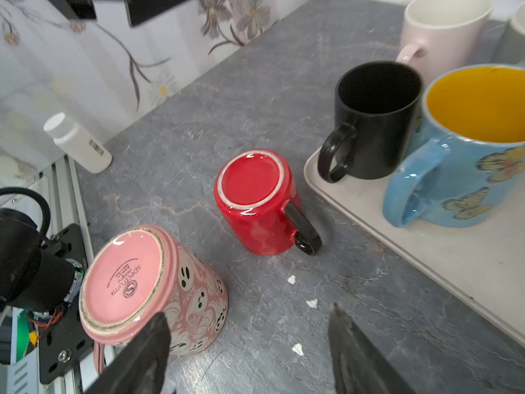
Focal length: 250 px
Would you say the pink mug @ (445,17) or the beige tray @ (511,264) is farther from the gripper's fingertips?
pink mug
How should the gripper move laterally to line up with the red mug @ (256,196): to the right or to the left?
right
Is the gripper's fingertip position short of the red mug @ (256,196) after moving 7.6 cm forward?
Yes
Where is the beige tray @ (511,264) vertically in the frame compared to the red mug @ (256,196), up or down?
down
